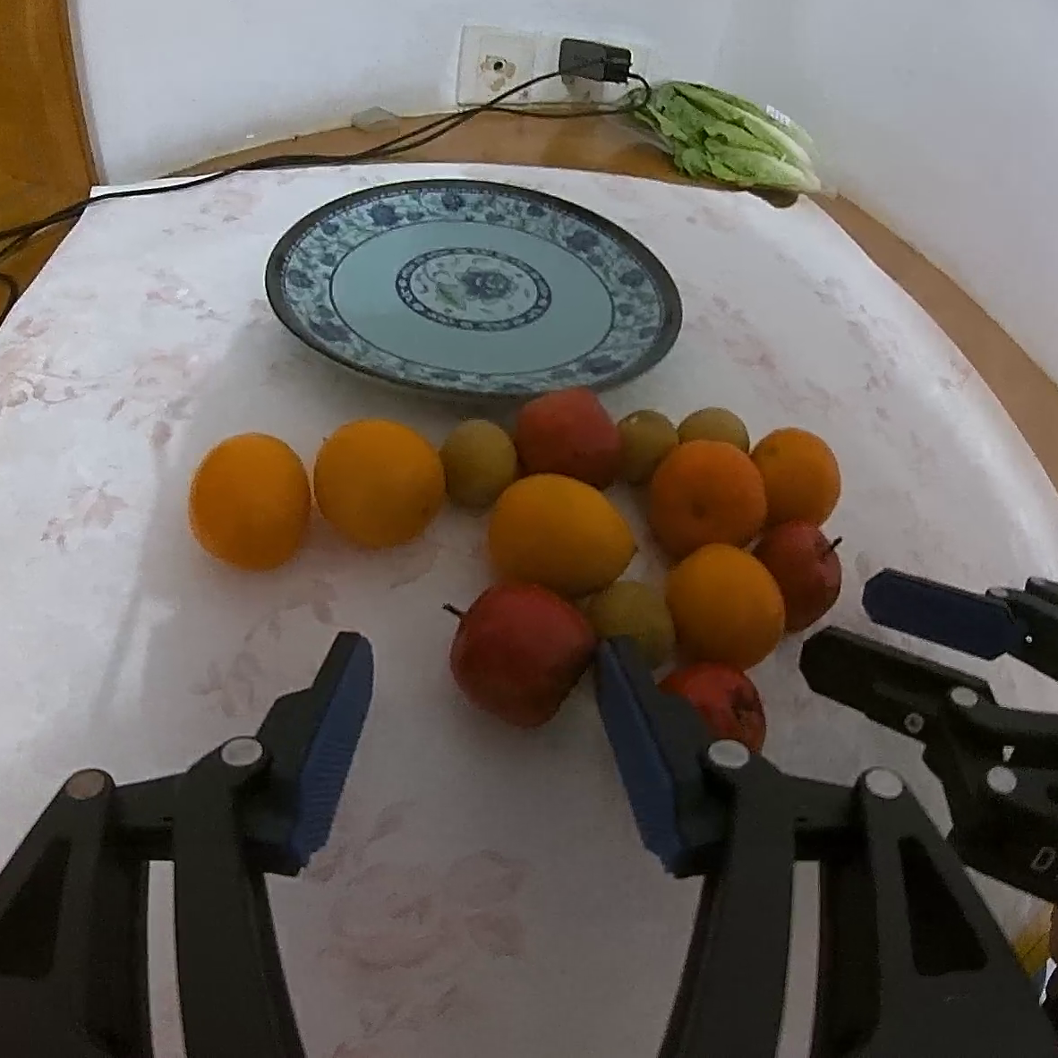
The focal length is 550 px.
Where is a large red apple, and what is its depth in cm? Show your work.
Position in the image: (524, 644)
Endpoints: (457, 610), (573, 688)
Apparent size = √((573 − 457)² + (688 − 610)²) = 140 px
Actual size ≈ 3.1 cm
Distance = focal length × actual size ÷ apparent size = 550 × 3.1 ÷ 140 = 12.2 cm
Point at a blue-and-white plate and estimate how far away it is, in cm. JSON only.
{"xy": [449, 288], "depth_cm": 22.3}
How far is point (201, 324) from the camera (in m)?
0.203
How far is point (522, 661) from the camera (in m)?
0.111
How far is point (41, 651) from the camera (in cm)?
11.8
